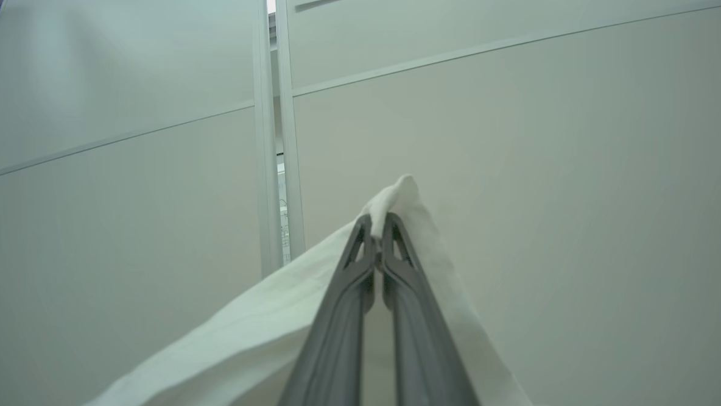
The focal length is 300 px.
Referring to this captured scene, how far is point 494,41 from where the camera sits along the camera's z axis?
1.725 ft

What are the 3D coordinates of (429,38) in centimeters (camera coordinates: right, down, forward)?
(12.8, -30.7, 55.0)

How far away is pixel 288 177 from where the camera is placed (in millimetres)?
558

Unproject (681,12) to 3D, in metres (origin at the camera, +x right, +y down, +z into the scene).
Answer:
(0.538, -0.319, 0.453)

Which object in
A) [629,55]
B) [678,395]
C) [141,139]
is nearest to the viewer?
[678,395]

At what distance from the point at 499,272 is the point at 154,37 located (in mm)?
874

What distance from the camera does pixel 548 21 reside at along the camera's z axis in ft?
1.68

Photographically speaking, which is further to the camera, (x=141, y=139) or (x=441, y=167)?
(x=141, y=139)

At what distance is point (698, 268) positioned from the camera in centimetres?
40.4

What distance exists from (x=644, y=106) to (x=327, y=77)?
53.9 centimetres

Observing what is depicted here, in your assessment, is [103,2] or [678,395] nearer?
[678,395]

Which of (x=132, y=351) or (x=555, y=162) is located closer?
(x=555, y=162)

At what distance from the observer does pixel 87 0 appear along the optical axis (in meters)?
0.74

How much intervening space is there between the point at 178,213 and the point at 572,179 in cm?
71.0

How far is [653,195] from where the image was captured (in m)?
0.43

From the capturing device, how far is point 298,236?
53.6 cm

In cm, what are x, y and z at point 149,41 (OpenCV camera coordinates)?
(-48.7, -37.3, 68.1)

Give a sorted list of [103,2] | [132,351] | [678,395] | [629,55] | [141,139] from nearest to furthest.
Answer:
[678,395] → [629,55] → [132,351] → [141,139] → [103,2]

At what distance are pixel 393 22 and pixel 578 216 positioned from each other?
47.4 cm

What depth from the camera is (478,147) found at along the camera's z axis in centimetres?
50.2

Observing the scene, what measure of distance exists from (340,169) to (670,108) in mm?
539

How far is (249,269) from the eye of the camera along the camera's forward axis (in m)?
0.55

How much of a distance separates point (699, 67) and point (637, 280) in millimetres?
366
